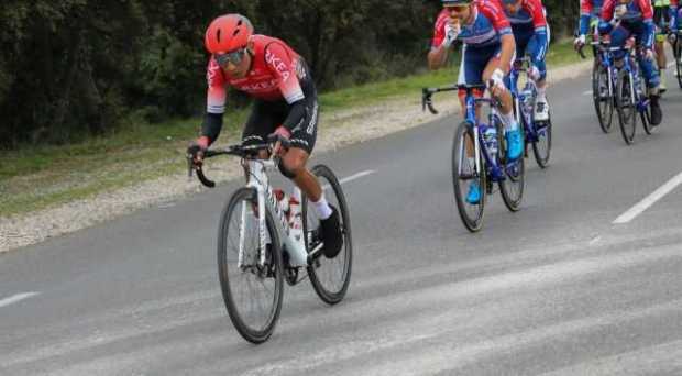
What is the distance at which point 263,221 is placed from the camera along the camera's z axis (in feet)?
25.5

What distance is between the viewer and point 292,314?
849 centimetres

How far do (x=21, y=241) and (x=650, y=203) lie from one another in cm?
580

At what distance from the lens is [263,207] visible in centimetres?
779

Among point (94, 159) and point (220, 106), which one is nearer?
point (220, 106)

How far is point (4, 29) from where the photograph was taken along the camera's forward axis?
20672mm

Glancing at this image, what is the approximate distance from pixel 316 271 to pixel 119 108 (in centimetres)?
3101

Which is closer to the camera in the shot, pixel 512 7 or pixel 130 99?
pixel 512 7

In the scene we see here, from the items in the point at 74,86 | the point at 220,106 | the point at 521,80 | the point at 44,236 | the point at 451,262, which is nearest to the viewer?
the point at 220,106

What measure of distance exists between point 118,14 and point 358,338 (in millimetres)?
18903

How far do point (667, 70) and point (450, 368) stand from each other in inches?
807

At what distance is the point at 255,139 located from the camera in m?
8.41

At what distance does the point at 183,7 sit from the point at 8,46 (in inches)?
152

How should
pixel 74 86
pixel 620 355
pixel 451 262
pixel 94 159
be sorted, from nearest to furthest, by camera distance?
pixel 620 355, pixel 451 262, pixel 94 159, pixel 74 86

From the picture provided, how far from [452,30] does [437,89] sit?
1.92ft

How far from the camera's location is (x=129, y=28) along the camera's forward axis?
87.7ft

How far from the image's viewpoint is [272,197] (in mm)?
8078

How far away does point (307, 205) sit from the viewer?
28.3ft

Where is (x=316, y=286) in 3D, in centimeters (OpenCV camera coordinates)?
(-15, 58, 853)

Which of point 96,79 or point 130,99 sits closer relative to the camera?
point 96,79

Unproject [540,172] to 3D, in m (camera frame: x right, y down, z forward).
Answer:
(1.98, -0.16, 14.28)

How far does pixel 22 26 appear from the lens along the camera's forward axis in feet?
72.0

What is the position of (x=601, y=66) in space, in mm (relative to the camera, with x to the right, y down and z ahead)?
(2867, -1339, 15828)
